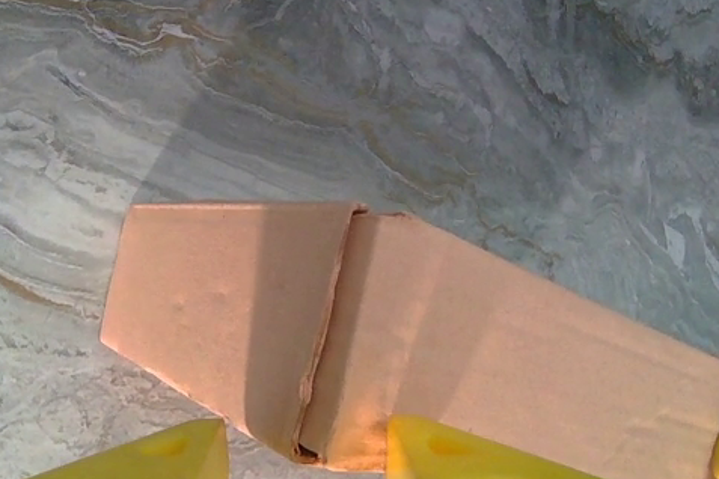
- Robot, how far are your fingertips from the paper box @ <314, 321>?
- 2.1 centimetres
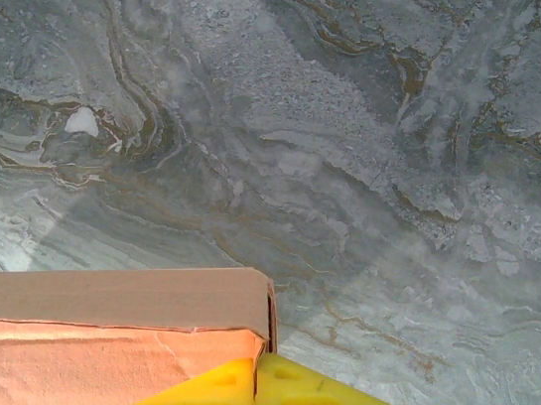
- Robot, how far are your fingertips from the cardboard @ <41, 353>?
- 5.9 centimetres
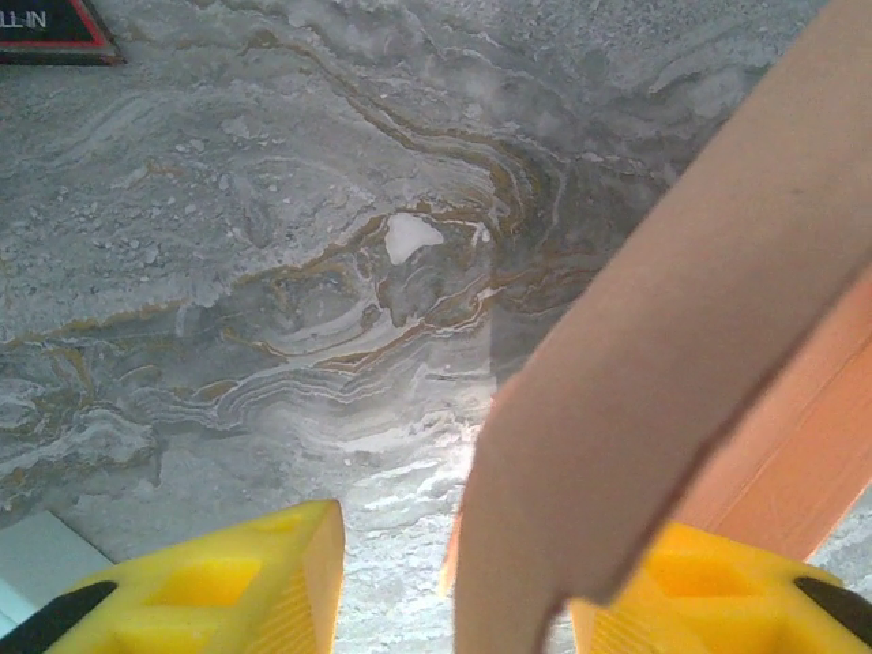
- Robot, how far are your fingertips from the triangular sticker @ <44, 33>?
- 22.0 centimetres
